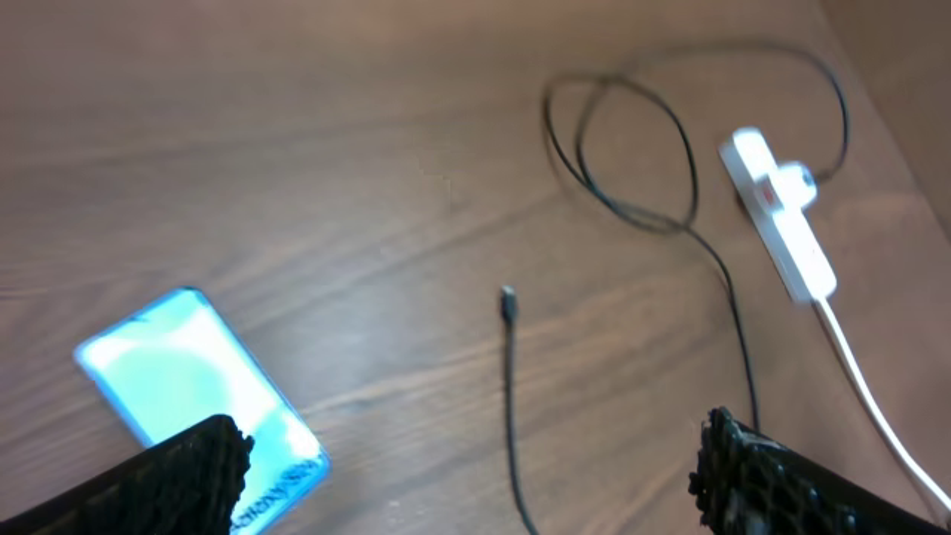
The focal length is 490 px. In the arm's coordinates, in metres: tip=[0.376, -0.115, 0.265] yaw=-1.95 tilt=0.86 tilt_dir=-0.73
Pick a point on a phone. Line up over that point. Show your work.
Phone: at (170, 364)
Going straight down, the gripper lands at: (325, 436)
Error right in the picture ≈ -0.102 m
Error up in the picture ≈ 0.041 m
Picture right, in the arm's axes = (cos(yaw), sin(yaw)) = (cos(-1.95), sin(-1.95)) = (-0.370, -0.929)
Picture up, in the arm's axes = (-sin(yaw), cos(yaw)) = (0.929, -0.370)
Move = error right × picture right + error up × picture up = -0.102 × (-0.370, -0.929) + 0.041 × (0.929, -0.370) = (0.076, 0.080) m
Goal = tip + move = (0.376, -0.115) + (0.076, 0.080) = (0.452, -0.035) m
Distance to move = √(0.076² + 0.080²) = 0.110 m
Lined up to begin with (within 0.02 m)? 0.110 ≥ 0.02, so no
